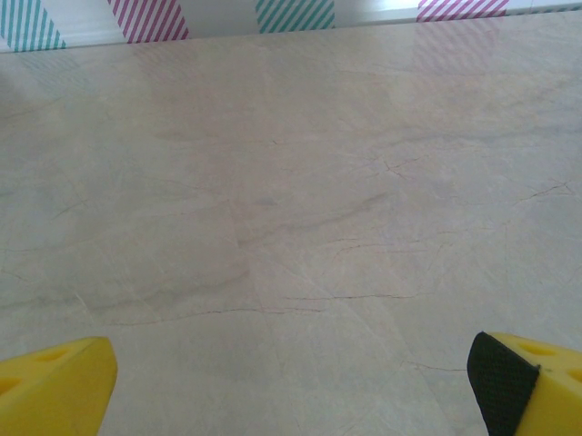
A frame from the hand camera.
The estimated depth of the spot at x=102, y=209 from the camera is 25.0 cm.
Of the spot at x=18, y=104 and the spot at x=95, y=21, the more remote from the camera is the spot at x=95, y=21.
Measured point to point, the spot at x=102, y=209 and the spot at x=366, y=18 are 33.5 cm apart.
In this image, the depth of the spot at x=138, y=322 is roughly 18.8 cm.
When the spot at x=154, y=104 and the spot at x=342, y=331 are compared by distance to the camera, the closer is the spot at x=342, y=331.
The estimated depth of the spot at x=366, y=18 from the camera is 39.0 cm.
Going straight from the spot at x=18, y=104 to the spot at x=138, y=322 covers 32.9 cm.
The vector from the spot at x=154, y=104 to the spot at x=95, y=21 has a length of 20.2 cm.
